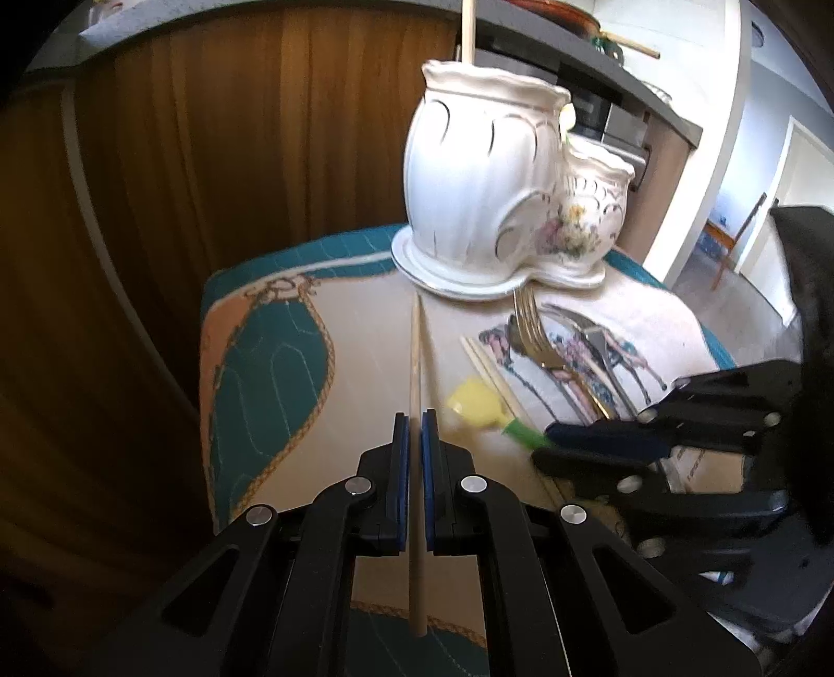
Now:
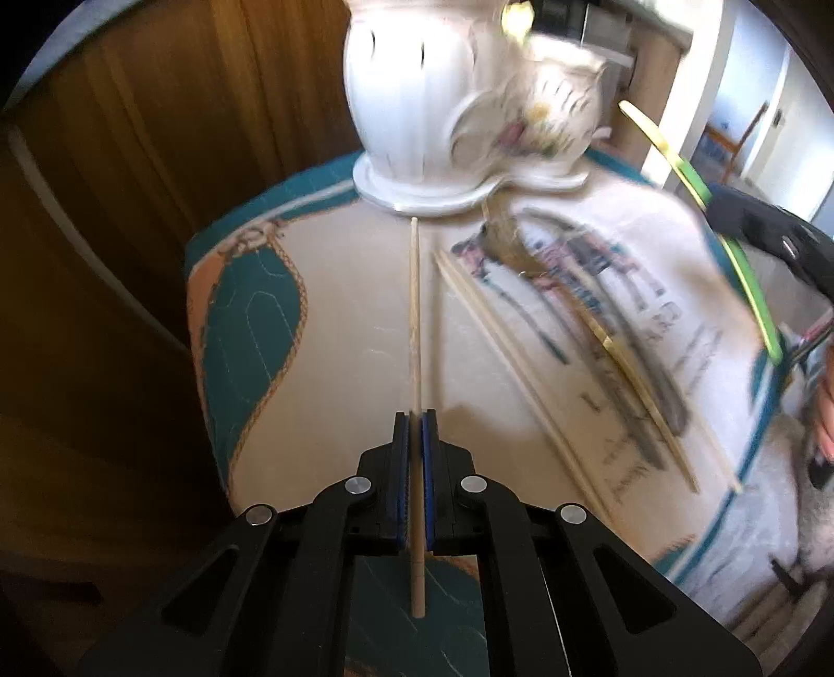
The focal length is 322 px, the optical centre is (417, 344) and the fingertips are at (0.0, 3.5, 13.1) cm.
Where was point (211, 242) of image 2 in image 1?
[238, 283]
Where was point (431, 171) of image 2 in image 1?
[472, 257]
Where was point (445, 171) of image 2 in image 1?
[486, 258]
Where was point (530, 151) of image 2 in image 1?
[560, 249]
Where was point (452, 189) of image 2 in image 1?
[486, 277]
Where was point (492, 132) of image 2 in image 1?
[533, 227]
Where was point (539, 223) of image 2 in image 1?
[560, 318]
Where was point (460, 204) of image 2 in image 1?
[492, 292]
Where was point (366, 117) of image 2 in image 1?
[420, 193]
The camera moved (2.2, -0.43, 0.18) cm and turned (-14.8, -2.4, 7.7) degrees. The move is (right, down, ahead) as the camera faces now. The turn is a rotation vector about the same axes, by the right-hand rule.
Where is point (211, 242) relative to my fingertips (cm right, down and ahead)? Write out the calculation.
Match in image 1: (238, 283)
Lens distortion: too large to triangulate
Estimated depth ≈ 19.5 cm
Right of the camera ≈ -15.3 cm
Down from the camera ≈ -7.5 cm
From the fingertips = (right, down, depth) - fingertips = (-15.3, -7.5, 19.5) - (0.0, 3.5, 13.1) = (-15.3, -11.0, 6.4) cm
Between the fingers? no
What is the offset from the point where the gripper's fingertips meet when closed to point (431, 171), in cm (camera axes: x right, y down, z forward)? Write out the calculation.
Match in image 1: (472, 257)
Lens distortion: large, but it has little effect on this depth
Without the rotation = (472, 257) rotated by (14.8, 2.4, -7.7) degrees = (474, 149)
Parallax in x = 474 - 431 = 43 px
Pixels from centre = 474 - 417 = 57 px
Depth = (focal length × move right - pixels from centre × move ahead) / parallax = (322 × 2.2 - 57 × 0.18) / 43 = (708.4 - 10.26) / 43 = 698.14 / 43 = 16.2 cm
Right of the camera ≈ 0.8 cm
Down from the camera ≈ -9.7 cm
From the fingertips = (right, down, depth) - fingertips = (0.8, -9.7, 16.2) - (0.0, 3.5, 13.1) = (0.8, -13.2, 3.1) cm
Between the fingers? no
